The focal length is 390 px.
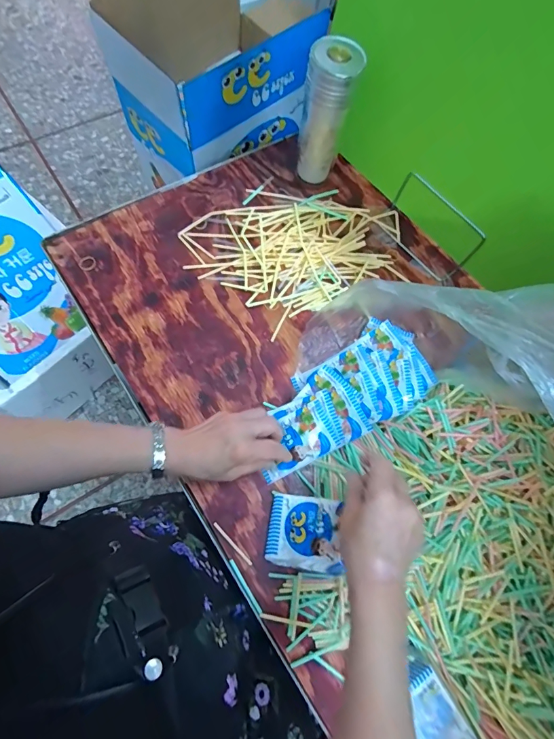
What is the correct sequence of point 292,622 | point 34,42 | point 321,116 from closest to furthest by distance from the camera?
point 292,622 → point 321,116 → point 34,42

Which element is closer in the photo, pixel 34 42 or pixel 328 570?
pixel 328 570

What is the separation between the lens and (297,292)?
566mm

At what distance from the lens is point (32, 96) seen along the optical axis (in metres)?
1.464

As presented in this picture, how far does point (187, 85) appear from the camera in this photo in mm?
551

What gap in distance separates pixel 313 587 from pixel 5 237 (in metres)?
0.935

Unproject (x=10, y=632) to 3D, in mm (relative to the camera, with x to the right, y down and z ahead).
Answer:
(-133, 132, 195)

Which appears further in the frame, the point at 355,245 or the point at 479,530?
the point at 355,245

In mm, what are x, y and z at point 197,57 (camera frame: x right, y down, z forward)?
(-160, -624, 779)

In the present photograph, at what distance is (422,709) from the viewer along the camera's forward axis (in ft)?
1.236

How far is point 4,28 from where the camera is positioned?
1.476 metres

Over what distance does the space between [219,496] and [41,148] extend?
156.1 cm

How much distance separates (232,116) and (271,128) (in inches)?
4.55

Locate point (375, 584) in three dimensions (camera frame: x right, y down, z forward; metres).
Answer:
(0.081, 0.177, 0.321)

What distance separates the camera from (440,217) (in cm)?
60.2

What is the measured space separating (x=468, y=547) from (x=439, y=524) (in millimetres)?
38

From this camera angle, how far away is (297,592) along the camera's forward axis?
1.424 ft

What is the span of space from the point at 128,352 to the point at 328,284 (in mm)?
298

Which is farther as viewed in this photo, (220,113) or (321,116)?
(220,113)

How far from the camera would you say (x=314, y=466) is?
1.591 feet

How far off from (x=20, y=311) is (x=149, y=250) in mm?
521

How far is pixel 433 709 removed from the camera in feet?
1.236

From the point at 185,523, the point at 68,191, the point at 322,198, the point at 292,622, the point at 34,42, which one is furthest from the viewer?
the point at 34,42
